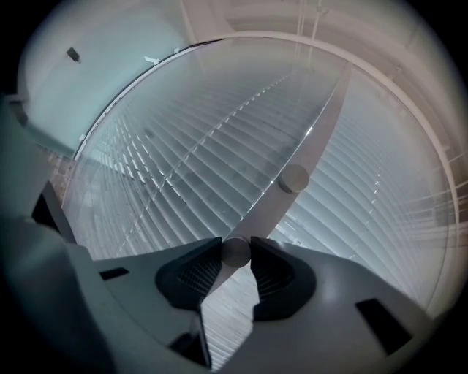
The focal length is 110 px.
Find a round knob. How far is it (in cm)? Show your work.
Pixel: (294, 178)
Edge pixels: (284, 169), (303, 189)
Apparent span = √((303 - 284)² + (189 - 169)²) = 28 px
Actual span ≈ 2.8 cm
Depth = focal length × actual span / apparent span = 110 × 2.8 / 28 = 11.0 cm
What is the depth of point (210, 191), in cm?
17.1
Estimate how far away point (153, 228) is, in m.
0.166
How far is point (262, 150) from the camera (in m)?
0.180
